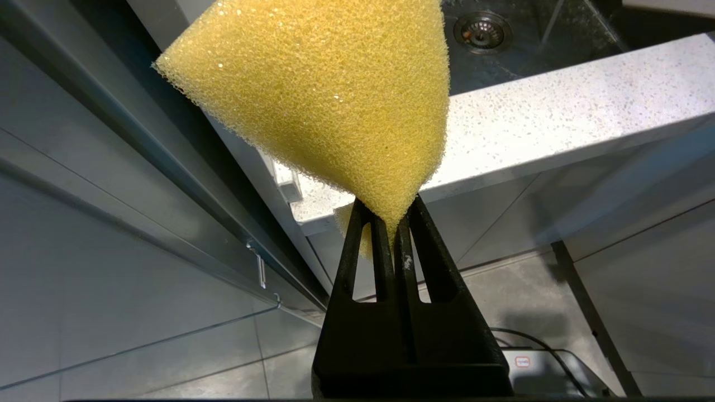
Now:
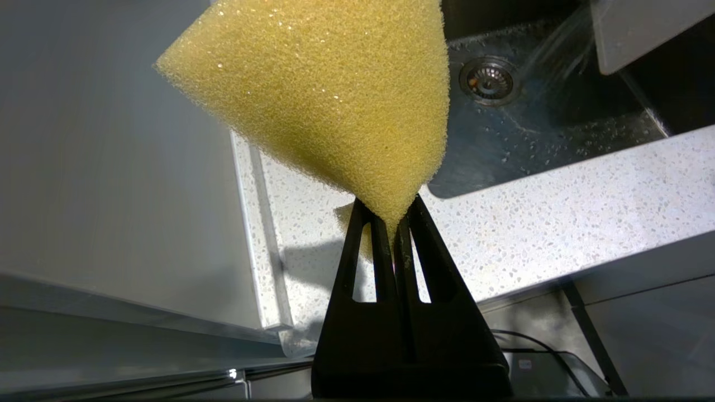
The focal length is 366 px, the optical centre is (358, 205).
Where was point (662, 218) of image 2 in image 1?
[627, 113]
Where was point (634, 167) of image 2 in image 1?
[604, 73]
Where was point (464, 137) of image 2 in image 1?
[458, 82]
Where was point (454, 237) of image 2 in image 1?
hidden
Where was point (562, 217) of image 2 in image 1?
[540, 111]
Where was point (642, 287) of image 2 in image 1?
[625, 233]
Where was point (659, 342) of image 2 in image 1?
[641, 285]
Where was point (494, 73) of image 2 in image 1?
[486, 27]
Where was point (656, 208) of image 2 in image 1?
[622, 105]
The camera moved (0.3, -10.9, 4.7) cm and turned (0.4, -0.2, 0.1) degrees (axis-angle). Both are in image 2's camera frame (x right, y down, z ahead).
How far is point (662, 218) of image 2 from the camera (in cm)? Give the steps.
Match in image 1: (627, 113)
Lens distortion: small
Corrected for the turn = (627, 113) rotated by (-0.4, 0.2, -0.1) degrees = (628, 115)
Shift in y = 115 - 218 = -103 px
Pixels from centre = 115 - 205 = -90 px
Depth = (focal length × move down - pixels from centre × move ahead) / shift = (366 × (-10.9) - (-90) × 4.7) / (-103) = (-3989.4 - (-423)) / (-103) = -3566.4 / (-103) = 34.6 cm
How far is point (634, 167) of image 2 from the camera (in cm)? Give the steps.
Match in image 1: (604, 73)
Lens distortion: small
Corrected for the turn = (604, 73) rotated by (-0.4, 0.2, -0.1) degrees = (605, 75)
Shift in y = 75 - 167 = -92 px
Pixels from centre = 75 - 205 = -130 px
Depth = (focal length × move down - pixels from centre × move ahead) / shift = (366 × (-10.9) - (-130) × 4.7) / (-92) = (-3989.4 - (-611)) / (-92) = -3378.4 / (-92) = 36.7 cm
